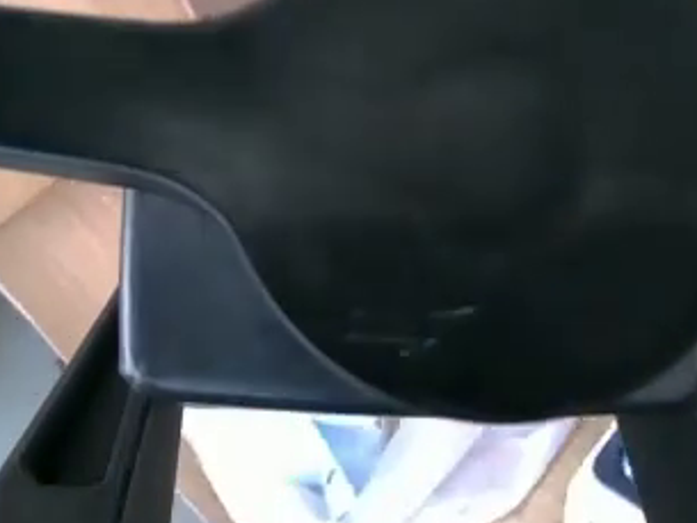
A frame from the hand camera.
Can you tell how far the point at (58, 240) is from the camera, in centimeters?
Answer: Looks like 72.2 centimeters.
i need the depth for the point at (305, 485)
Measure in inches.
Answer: Somewhere near 16.4 inches.
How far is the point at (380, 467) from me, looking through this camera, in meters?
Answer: Somewhere near 0.400 meters.
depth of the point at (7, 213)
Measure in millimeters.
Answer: Maybe 756 millimeters.
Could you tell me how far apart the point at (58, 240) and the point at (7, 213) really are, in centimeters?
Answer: About 8.0 centimeters apart.
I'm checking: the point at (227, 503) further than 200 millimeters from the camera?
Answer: Yes.
